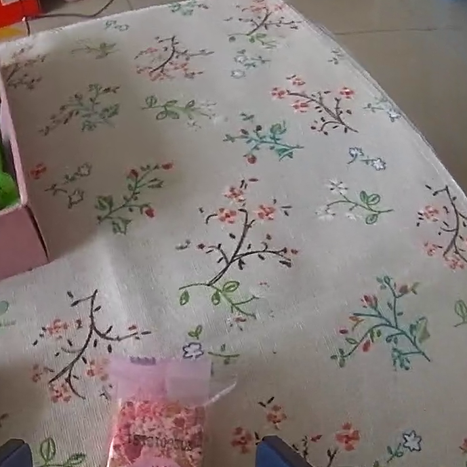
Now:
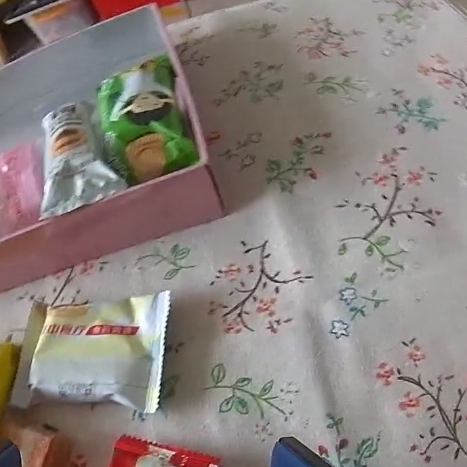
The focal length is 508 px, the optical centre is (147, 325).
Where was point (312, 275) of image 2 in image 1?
[150, 330]
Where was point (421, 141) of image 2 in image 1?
[274, 171]
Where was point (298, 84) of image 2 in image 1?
[136, 109]
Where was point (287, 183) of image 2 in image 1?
[120, 222]
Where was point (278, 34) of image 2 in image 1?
[118, 54]
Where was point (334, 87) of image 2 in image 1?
[176, 111]
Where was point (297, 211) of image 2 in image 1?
[132, 255]
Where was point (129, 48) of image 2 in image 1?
out of view
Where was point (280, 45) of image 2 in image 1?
[119, 66]
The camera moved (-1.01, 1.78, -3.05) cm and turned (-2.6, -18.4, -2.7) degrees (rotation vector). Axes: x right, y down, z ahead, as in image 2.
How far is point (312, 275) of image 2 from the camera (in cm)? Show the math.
Same point in image 1: (150, 330)
Lens distortion: too large to triangulate
Estimated depth: about 23.1 cm
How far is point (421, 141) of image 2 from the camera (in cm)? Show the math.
Same point in image 1: (274, 171)
Lens distortion: too large to triangulate
Estimated depth: about 23.7 cm
